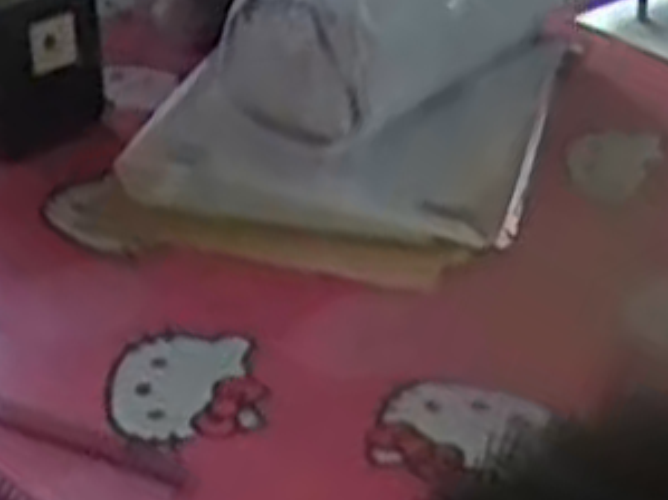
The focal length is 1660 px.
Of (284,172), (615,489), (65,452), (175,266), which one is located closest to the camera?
(615,489)

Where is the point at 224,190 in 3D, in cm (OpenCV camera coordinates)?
(-5.8, -3.2, 89.4)

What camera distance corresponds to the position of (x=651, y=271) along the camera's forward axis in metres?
0.874

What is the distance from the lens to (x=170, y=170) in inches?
35.41

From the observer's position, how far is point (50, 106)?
92.3 centimetres

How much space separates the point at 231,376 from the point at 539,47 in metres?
0.409

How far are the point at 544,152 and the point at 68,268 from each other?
28.9cm

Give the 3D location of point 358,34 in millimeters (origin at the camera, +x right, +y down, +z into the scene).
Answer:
(13, -116, 899)

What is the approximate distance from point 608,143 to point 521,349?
173 mm

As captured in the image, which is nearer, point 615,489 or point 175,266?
point 615,489

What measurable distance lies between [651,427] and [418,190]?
0.920 feet

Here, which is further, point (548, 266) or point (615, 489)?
point (548, 266)

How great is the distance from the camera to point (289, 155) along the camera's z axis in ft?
3.194

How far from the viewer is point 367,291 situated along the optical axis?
850 millimetres

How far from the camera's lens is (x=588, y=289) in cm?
88.6

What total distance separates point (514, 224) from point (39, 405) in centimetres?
28.5

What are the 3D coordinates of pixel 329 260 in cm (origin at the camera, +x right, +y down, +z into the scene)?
(-0.2, 0.5, 86.2)

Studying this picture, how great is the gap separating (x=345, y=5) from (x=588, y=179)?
0.605 feet

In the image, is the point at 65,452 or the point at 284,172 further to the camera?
the point at 284,172

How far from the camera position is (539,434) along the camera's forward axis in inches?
27.23

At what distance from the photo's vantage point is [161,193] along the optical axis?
89.2 cm

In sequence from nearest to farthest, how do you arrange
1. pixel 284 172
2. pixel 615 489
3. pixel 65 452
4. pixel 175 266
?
pixel 615 489 < pixel 65 452 < pixel 175 266 < pixel 284 172

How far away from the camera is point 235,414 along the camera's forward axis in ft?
2.475
